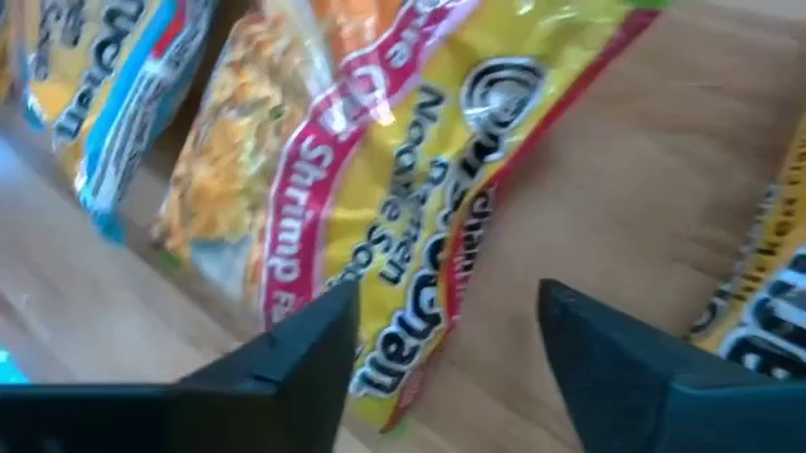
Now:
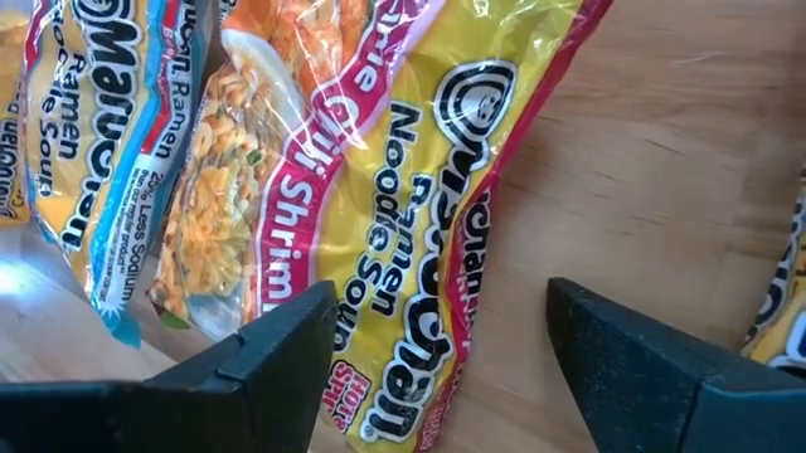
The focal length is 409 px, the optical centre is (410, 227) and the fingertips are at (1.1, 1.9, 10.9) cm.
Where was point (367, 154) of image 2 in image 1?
[389, 129]
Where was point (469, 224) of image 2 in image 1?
[471, 207]
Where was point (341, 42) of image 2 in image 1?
[378, 12]
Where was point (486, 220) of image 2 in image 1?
[487, 205]
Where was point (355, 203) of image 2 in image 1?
[372, 174]
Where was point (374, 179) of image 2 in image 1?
[394, 154]
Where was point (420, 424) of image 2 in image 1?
[404, 384]
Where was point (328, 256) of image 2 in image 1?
[339, 219]
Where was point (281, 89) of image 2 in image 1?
[311, 49]
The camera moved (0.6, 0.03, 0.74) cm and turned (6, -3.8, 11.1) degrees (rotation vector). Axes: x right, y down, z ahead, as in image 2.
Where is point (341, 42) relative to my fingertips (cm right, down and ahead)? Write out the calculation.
Same point in image 1: (378, 12)
Lens distortion: small
Corrected for the turn = (378, 12) rotated by (-6, 3.8, -11.1) degrees = (371, 72)
Disparity in x = 371 - 341 = 30 px
Pixels from centre = 371 - 410 = -39 px
Depth = (focal length * move right - pixels from centre * move ahead) / disparity = (409 * 0.6 - (-39) * 0.74) / 30 = (245.4 - (-28.86)) / 30 = 274.26 / 30 = 9.1 cm
Right of the camera = (x - centre x) * depth / focal length = (341 - 410) * 9.1 / 409 = -1.5 cm
Down from the camera = (y - centre y) * depth / focal length = (42 - 227) * 9.1 / 409 = -4.1 cm
From the fingertips = (right, down, depth) - fingertips = (-1.5, -4.1, 9.1) - (1.1, 1.9, 10.9) = (-2.6, -6.0, -1.8) cm
Between the fingers? no
